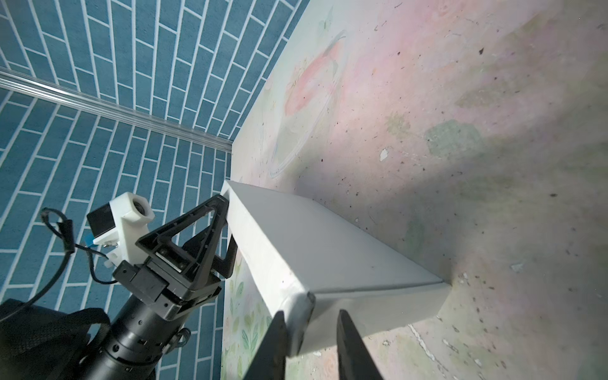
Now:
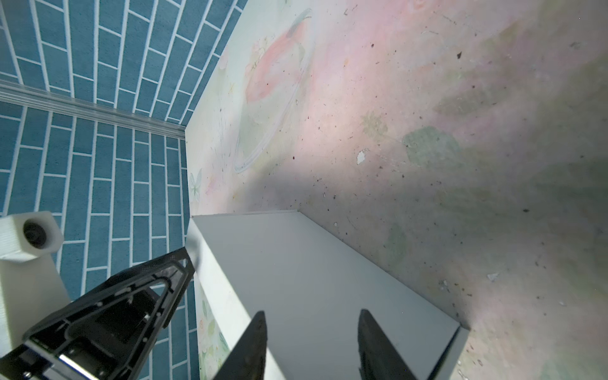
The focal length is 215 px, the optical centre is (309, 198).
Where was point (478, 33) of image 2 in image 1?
[500, 29]
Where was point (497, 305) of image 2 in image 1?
[522, 298]
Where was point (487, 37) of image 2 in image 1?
[510, 32]
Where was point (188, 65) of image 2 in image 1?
[240, 87]
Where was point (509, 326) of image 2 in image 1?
[536, 323]
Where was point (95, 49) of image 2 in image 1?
[171, 76]
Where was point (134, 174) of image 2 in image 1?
[187, 179]
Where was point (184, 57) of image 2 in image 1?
[237, 81]
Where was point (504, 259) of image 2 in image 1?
[530, 248]
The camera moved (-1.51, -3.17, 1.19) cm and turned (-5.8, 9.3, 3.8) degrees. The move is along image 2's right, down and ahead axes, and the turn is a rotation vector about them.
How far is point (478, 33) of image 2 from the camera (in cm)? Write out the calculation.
Match in image 1: (500, 29)
Lens distortion: small, but non-square pixels can throw off triangulation
Depth ≈ 15.7 cm
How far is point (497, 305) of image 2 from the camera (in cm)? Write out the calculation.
Match in image 1: (522, 298)
Lens distortion: small, but non-square pixels can throw off triangulation
Depth ≈ 14.2 cm
